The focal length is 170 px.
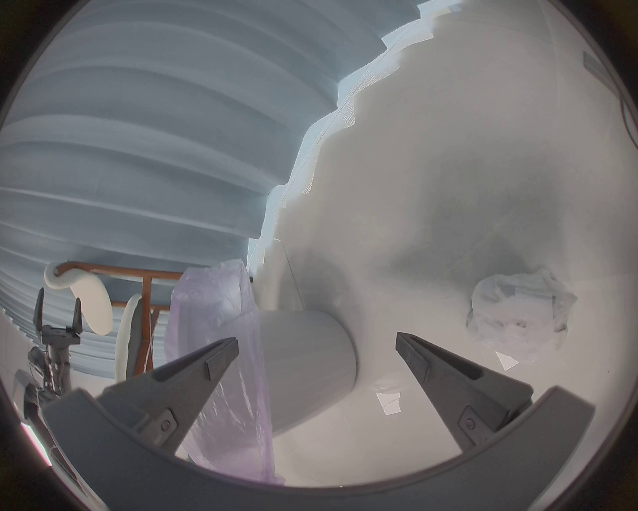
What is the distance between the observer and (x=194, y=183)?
1.357ft

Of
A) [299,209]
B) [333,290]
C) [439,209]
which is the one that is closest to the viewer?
[439,209]

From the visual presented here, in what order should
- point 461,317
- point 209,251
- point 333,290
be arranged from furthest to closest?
point 209,251 → point 333,290 → point 461,317

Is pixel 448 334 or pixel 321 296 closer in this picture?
pixel 448 334

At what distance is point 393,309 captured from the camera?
0.220 meters

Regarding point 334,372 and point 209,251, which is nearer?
point 334,372

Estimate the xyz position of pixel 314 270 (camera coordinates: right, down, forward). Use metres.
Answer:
(-0.009, 0.032, 0.370)

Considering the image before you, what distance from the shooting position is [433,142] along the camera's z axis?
20.1 centimetres

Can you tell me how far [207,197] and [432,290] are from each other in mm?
589

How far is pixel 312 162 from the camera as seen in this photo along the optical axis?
0.459 m

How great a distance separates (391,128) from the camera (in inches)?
10.40

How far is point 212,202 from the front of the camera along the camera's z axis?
18.39 inches

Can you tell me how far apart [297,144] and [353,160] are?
21.0 centimetres

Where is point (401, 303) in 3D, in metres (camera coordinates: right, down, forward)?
(0.111, 0.064, 0.214)

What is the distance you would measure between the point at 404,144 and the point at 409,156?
0.031 m

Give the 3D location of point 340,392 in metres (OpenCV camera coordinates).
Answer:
(0.031, 0.198, 0.210)

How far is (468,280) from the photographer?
15.4 centimetres

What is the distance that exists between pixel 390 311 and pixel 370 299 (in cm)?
3.8

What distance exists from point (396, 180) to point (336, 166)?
0.175m

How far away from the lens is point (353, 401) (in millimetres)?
233

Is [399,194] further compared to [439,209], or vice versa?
[399,194]

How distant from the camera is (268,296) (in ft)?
1.749

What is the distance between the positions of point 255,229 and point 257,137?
0.298 m
